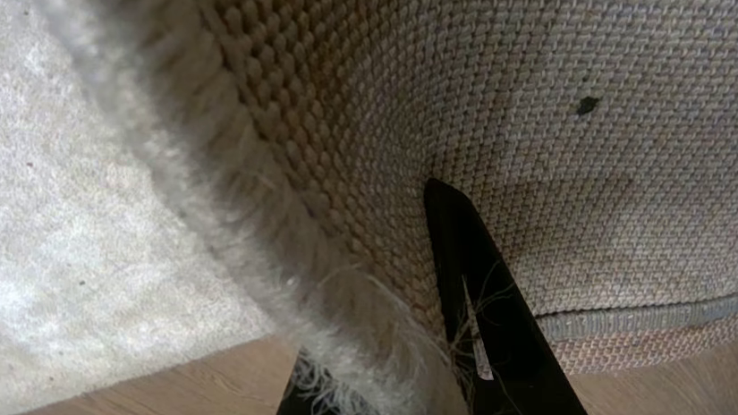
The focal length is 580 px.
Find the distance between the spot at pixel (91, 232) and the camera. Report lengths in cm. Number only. 40.0
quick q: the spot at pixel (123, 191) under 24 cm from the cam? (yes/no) no
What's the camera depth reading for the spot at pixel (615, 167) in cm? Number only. 15.7
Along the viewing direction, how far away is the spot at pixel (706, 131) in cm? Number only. 15.2
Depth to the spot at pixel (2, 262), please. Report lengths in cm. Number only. 44.4
